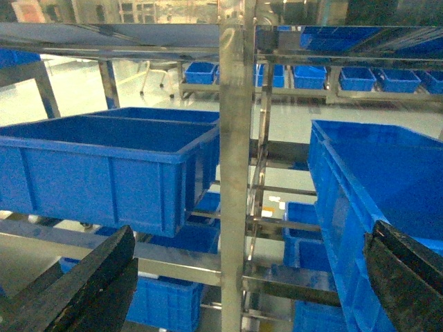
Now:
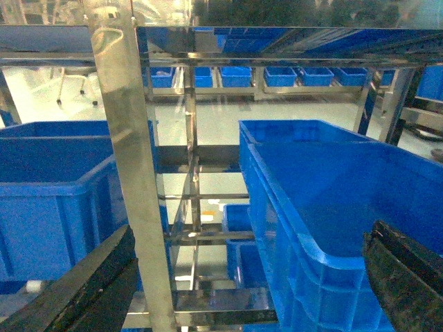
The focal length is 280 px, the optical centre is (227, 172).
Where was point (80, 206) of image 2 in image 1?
[175, 174]
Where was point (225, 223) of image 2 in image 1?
[286, 219]
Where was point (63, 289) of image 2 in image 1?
on the gripper
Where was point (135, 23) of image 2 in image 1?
[255, 22]
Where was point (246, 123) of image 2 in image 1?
[319, 122]
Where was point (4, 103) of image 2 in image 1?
[110, 91]
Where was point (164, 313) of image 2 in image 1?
[234, 275]
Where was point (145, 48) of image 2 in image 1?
[257, 42]
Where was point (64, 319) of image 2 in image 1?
on the gripper
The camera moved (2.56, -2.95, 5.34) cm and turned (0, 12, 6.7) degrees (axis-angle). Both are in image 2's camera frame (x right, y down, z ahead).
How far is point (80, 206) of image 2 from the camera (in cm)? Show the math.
Same point in image 1: (175, 174)
Lens distortion: small
With the camera's turn undone = (175, 174) rotated by (0, -12, -6.7) degrees = (112, 184)
Disparity in x = 112 - 80 = 32 px
Pixels from centre = 112 - 227 = -115 px
Depth = (focal length * move right - pixels from centre * move ahead) / disparity = (280 * 2.56 - (-115) * 5.34) / 32 = (716.8 - (-614.1)) / 32 = 1330.9 / 32 = 41.6 cm
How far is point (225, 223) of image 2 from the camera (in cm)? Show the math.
Same point in image 1: (286, 219)
Lens distortion: small
With the camera's turn undone = (286, 219) rotated by (0, -12, -6.7) degrees = (232, 214)
Disparity in y = 214 - 223 = -9 px, too small to triangulate
Depth ~ 115.3 cm
